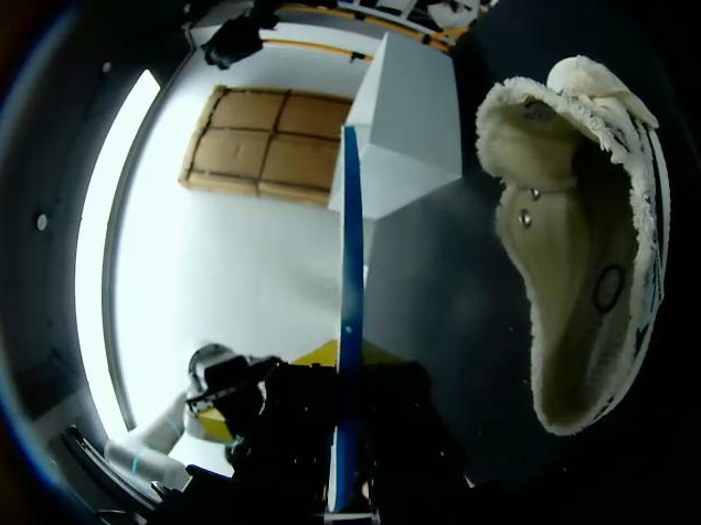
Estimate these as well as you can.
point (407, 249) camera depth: 0.43m
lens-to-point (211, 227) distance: 1.34m
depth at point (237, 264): 1.38m
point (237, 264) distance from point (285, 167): 0.68m
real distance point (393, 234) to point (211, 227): 1.31m
